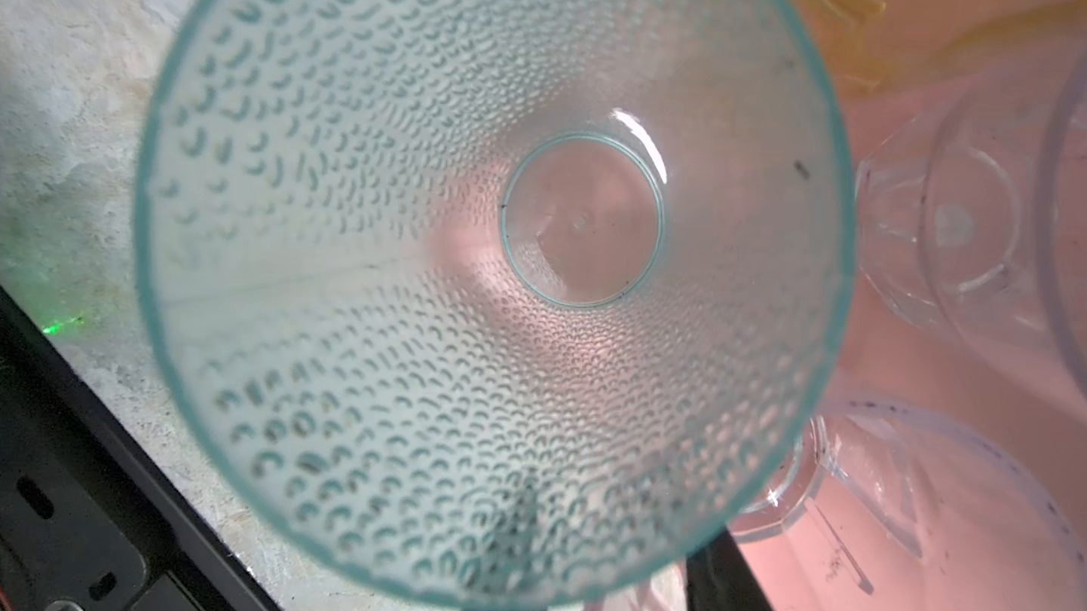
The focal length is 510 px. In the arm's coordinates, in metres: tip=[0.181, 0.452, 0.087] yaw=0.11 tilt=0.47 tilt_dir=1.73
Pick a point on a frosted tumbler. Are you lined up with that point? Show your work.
Frosted tumbler: at (494, 206)
Going straight down, the gripper lands at: (613, 396)
Gap right in the image: about -0.039 m
Gap up in the image: about 0.060 m
Image right, in the arm's axes = (cos(yaw), sin(yaw)) = (cos(0.11), sin(0.11)) = (0.994, 0.110)
Image up, in the arm's axes = (-sin(yaw), cos(yaw)) = (-0.110, 0.994)
Move = gap right * image right + gap up * image up = -0.039 * (0.994, 0.110) + 0.060 * (-0.110, 0.994) = (-0.045, 0.055) m
New position = tip + move = (0.181, 0.452) + (-0.045, 0.055) = (0.136, 0.507) m
Length of the move = sqrt((-0.045)^2 + 0.055^2) = 0.071 m
Lined up (within 0.02 m)? 0.071 >= 0.02, so no
